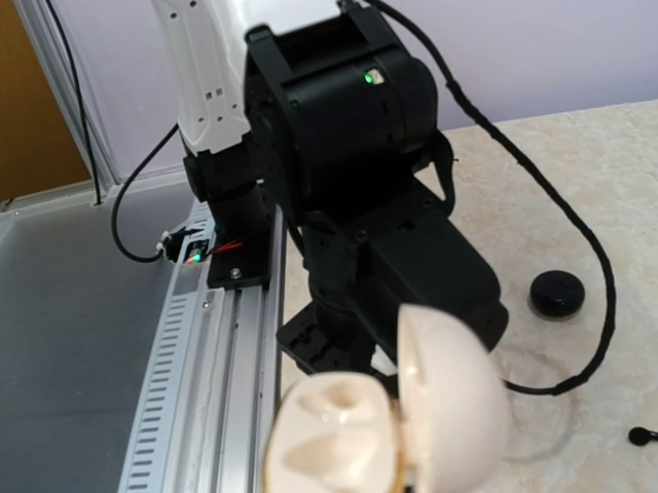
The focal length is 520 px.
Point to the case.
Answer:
(339,435)

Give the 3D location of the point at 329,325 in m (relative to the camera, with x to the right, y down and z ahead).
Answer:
(0.004, 0.049, 0.324)

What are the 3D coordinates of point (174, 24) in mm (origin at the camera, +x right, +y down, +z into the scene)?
(-122, -182, 401)

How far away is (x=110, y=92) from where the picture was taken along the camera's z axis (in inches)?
29.05

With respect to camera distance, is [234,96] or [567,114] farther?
[567,114]

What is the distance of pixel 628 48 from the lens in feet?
2.349

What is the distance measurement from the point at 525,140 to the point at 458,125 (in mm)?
131

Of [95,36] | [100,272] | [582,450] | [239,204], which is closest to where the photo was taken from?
[582,450]

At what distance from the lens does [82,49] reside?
27.29 inches

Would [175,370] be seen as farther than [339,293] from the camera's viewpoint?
Yes

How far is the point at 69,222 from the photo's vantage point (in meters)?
0.751

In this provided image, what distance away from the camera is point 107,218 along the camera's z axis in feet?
2.413

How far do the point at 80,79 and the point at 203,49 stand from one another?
40.0 cm

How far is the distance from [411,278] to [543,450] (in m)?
0.226

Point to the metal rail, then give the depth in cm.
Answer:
(210, 350), 48.7 cm

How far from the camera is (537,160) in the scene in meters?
0.639

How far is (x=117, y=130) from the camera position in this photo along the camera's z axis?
2.552ft

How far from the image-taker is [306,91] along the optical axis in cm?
20.7

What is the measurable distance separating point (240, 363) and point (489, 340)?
0.289 meters
